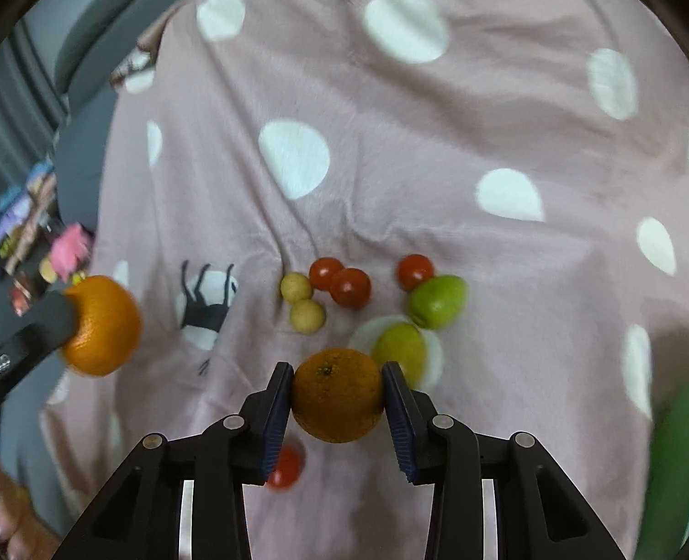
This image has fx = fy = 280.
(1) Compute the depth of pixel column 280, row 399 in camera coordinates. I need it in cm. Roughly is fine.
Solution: 9 centimetres.
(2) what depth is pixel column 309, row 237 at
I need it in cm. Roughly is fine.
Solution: 23 centimetres.
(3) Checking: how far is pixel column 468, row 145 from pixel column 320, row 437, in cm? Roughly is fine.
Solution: 25 centimetres.
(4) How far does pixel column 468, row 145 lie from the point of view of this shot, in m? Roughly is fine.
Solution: 0.21 metres.
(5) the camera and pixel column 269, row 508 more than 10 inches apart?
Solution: No.
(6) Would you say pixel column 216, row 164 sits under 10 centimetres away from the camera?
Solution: No.
